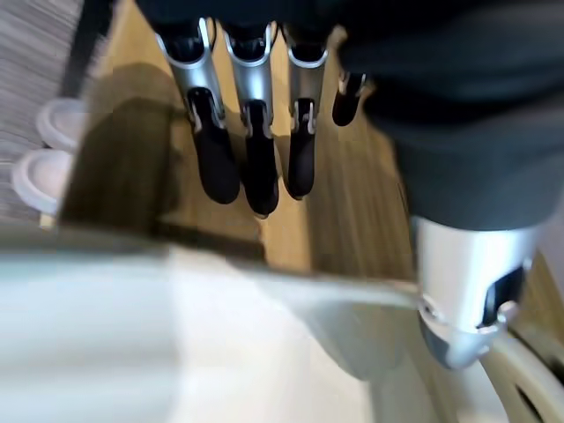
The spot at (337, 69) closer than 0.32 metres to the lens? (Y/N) Y
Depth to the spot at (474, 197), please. Depth: 0.065 metres.
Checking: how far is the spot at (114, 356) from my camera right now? Somewhere near 0.092 metres.
